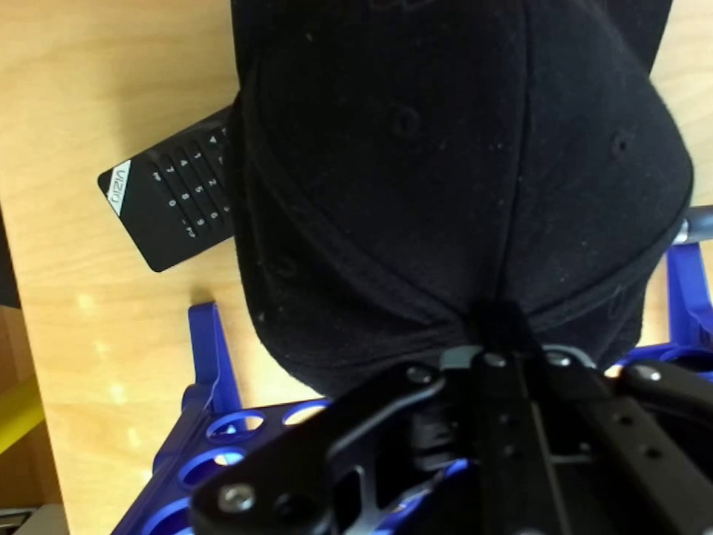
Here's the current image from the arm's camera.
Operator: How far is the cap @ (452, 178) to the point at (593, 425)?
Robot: roughly 81 mm
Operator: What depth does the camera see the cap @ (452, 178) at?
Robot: I'd estimate 153 mm.
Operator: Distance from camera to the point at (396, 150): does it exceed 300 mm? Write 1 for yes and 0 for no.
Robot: 0
